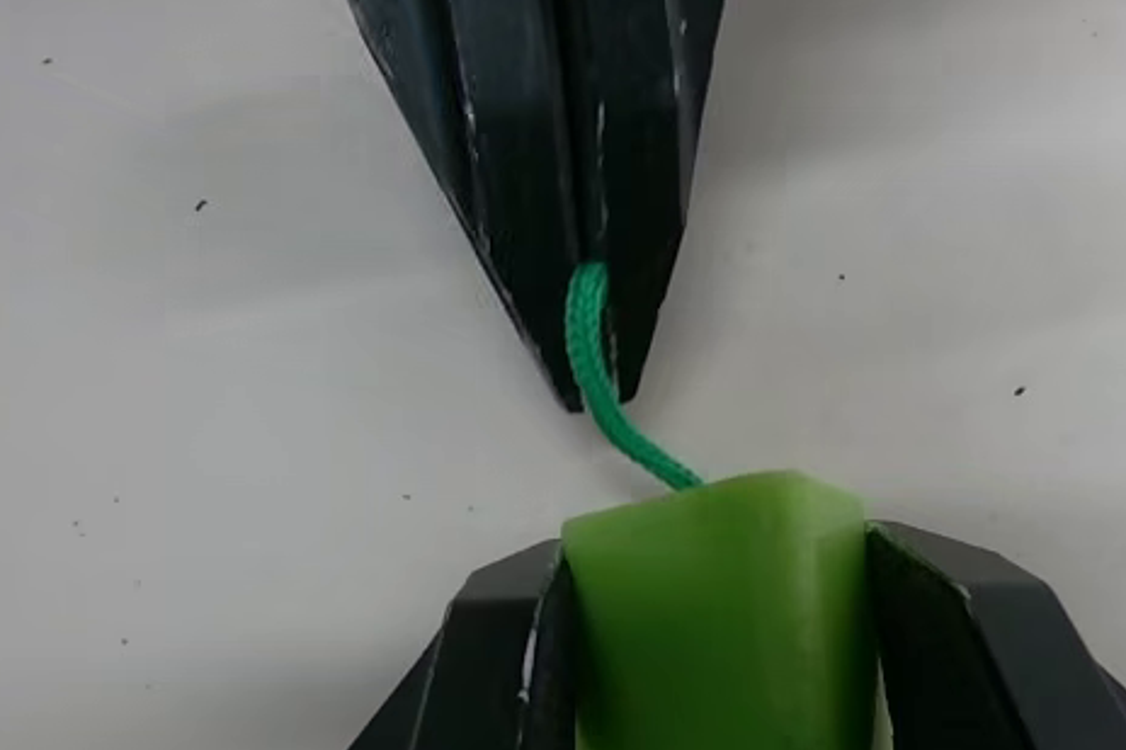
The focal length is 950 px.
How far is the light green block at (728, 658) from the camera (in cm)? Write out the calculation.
Real size ≈ 2.7 cm
Edges: (584, 668), (872, 650)
Size in the image = √((872 − 584)² + (668 − 650)²) = 289 px
Distance from the camera = focal length × real size / size in the image = 950 × 2.7 / 289 = 8.9 cm
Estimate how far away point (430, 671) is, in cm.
7.2
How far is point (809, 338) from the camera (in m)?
0.103
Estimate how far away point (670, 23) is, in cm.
8.2
